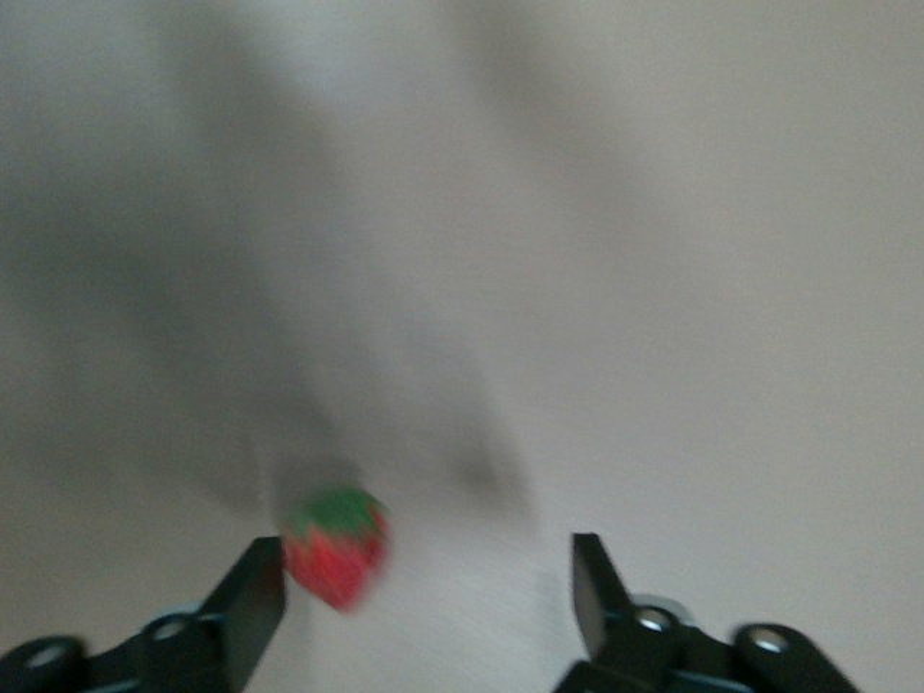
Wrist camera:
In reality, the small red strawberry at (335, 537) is 3.2cm wide.
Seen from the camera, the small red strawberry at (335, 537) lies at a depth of 17.3cm.
